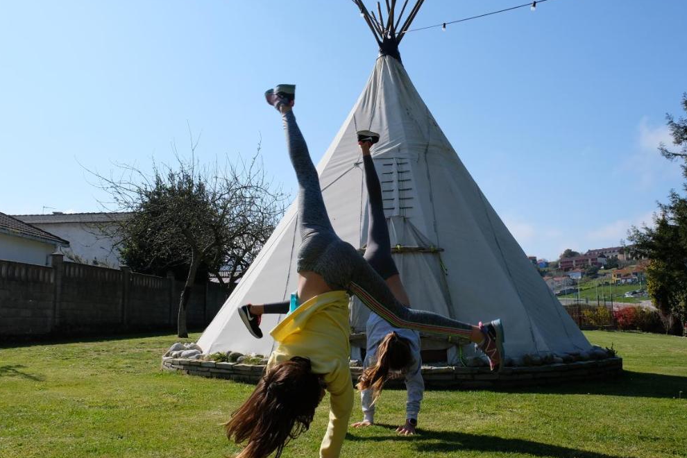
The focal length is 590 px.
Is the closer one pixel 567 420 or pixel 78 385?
pixel 567 420

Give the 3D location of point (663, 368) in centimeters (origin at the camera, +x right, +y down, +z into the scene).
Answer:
(556, 243, 988)

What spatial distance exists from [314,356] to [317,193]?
3.42 ft

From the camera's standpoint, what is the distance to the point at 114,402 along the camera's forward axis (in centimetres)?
594

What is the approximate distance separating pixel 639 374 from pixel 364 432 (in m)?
6.00

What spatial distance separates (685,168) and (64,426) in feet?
94.8

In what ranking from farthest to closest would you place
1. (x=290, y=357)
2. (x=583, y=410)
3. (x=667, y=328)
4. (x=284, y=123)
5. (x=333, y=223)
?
(x=667, y=328) → (x=333, y=223) → (x=583, y=410) → (x=284, y=123) → (x=290, y=357)

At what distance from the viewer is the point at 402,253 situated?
8.45 metres

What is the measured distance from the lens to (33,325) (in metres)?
14.4

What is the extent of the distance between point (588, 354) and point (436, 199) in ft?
10.4

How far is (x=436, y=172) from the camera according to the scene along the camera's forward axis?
9.47 metres

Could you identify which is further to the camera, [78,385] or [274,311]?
[78,385]

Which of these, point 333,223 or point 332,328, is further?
point 333,223

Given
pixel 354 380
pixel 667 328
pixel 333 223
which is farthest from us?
pixel 667 328

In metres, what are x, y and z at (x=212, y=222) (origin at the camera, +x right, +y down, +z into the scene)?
(-3.85, -0.18, 17.64)

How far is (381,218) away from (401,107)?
16.3 ft

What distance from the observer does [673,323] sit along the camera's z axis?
29.3 metres

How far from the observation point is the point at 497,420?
5207 millimetres

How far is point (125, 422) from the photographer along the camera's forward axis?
16.3 ft

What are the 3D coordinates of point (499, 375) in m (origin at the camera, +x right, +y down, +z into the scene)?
(1.93, 1.81, 7.13)

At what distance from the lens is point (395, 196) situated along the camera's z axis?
29.4ft

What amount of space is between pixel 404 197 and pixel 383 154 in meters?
0.90

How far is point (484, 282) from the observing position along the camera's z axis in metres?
8.33
